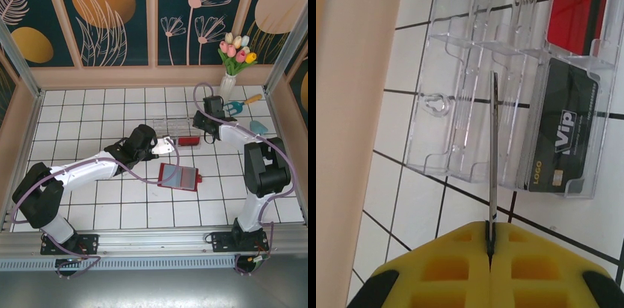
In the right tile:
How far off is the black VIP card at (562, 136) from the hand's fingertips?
12.0 cm
